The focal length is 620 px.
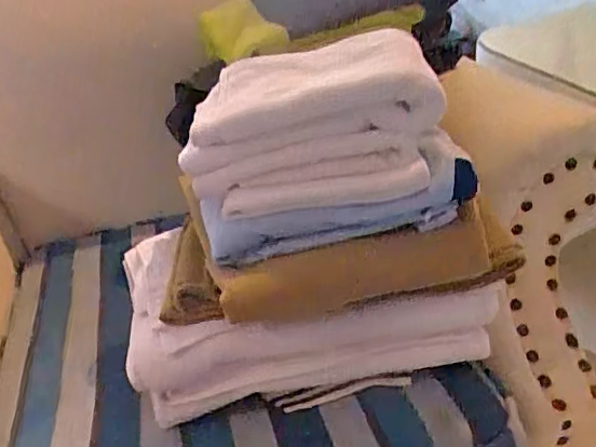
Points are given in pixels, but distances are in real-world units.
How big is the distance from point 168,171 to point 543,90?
2.077ft

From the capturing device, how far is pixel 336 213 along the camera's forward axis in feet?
1.974

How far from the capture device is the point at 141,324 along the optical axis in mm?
635

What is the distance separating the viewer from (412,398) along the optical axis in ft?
2.176

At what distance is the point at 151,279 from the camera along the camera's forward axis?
69.3 centimetres

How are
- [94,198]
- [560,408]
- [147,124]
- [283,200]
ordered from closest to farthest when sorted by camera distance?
1. [283,200]
2. [560,408]
3. [147,124]
4. [94,198]

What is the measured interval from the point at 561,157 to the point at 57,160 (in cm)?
83.3

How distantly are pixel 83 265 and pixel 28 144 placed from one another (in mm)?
336

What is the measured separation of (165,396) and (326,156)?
30.0 cm

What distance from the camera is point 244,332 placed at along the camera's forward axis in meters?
0.618

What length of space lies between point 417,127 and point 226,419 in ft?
1.200

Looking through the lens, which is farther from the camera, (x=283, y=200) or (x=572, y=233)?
(x=572, y=233)

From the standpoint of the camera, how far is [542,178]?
69.5 cm

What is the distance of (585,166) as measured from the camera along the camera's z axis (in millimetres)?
695

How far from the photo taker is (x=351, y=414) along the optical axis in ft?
2.168

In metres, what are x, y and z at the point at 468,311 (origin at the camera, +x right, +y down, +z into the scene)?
(0.179, 0.093, 0.649)

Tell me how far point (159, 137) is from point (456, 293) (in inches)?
22.81

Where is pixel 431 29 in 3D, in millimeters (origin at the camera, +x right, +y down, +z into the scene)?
(209, -303, 963)

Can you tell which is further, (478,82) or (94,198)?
(94,198)

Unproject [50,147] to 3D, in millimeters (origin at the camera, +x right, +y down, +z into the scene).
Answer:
(-441, -136, 1096)

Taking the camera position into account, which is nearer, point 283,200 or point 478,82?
point 283,200

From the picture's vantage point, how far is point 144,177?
112.3 centimetres

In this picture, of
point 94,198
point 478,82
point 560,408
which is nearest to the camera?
point 560,408
